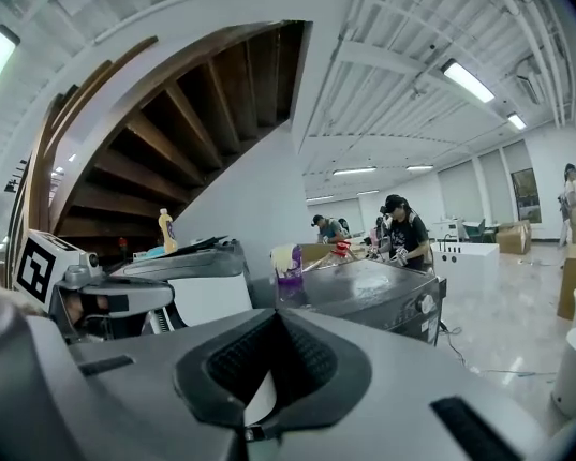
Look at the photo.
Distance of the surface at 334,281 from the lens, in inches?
28.0
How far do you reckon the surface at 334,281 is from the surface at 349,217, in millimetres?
4932
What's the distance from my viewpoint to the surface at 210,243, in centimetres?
69.7
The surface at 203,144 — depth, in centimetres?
116.3
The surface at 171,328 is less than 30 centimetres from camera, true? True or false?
false
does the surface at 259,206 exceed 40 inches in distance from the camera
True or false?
true
